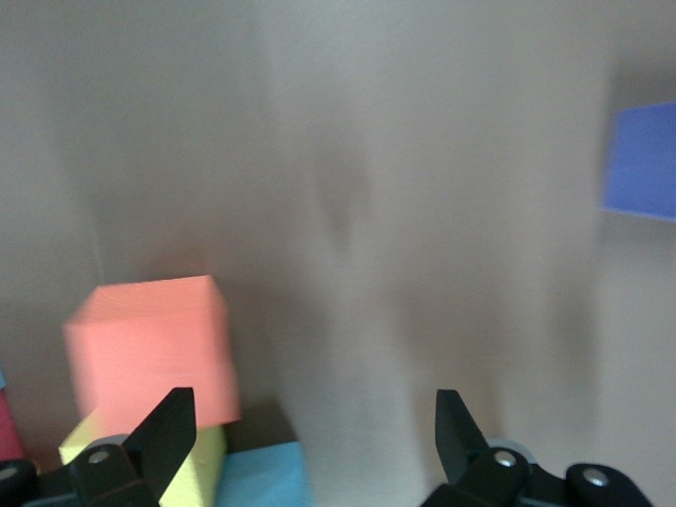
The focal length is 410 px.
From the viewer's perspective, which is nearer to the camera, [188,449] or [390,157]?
[188,449]

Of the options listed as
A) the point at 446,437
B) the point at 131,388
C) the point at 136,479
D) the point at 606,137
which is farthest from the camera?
the point at 606,137

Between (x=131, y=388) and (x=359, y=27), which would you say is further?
(x=359, y=27)

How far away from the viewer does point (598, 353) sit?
0.282 m

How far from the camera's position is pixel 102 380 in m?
0.186

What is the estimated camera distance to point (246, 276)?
0.804 feet

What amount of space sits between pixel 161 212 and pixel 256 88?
0.287ft

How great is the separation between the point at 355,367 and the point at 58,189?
0.662 ft

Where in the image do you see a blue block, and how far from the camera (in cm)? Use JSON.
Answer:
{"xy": [642, 161], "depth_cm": 23.0}

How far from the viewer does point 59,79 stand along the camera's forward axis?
0.211 m

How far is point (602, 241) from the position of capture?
10.34 inches

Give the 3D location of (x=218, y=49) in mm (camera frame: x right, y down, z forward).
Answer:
(-65, -110, 214)

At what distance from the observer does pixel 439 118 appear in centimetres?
23.4

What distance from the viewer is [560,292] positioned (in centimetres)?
26.8

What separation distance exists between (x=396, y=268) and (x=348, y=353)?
0.063 metres

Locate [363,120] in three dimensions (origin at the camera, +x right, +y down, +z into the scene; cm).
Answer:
(1.3, -7.7, 23.1)

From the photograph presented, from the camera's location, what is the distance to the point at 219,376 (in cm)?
19.9

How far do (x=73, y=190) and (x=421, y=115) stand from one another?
0.653ft
